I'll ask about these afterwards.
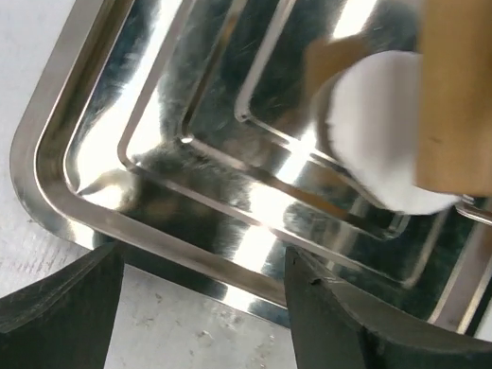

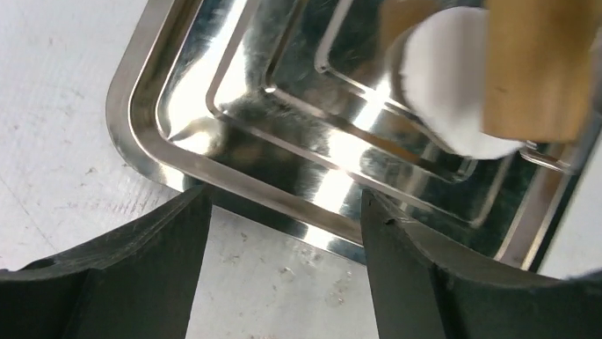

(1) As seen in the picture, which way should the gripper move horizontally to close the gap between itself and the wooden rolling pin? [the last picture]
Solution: Right
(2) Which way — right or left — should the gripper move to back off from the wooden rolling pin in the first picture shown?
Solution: Left
